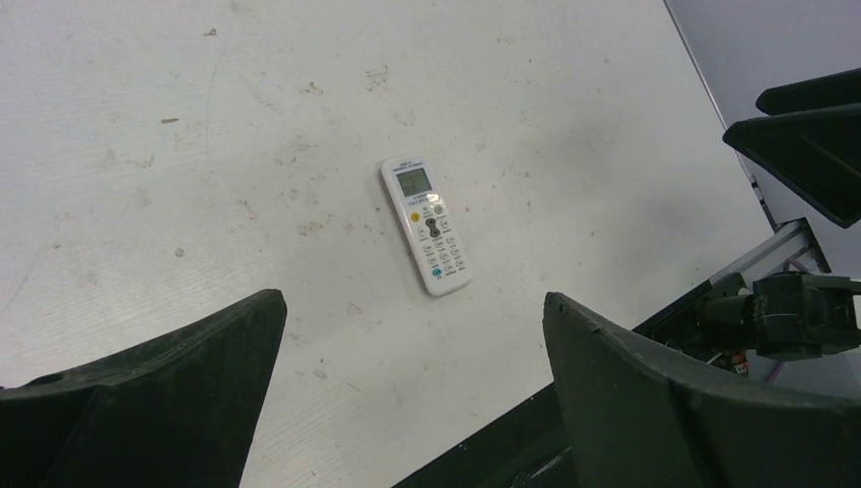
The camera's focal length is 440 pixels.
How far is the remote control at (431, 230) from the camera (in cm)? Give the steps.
Physical size ≈ 13.1 cm
Endpoints: (402, 156), (454, 290)
Apparent size = √((454 − 402)² + (290 − 156)²) = 144 px
Distance = focal length × physical size / apparent size = 440 × 13.1 / 144 = 40.0 cm
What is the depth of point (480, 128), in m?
0.48
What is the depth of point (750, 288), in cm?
60.1
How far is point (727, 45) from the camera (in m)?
0.68
